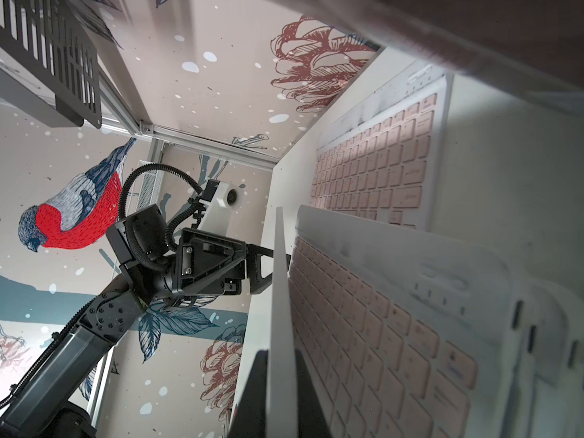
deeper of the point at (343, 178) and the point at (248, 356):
the point at (248, 356)
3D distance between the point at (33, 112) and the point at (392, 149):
41.2 centimeters
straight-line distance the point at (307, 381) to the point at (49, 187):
94.8 centimeters
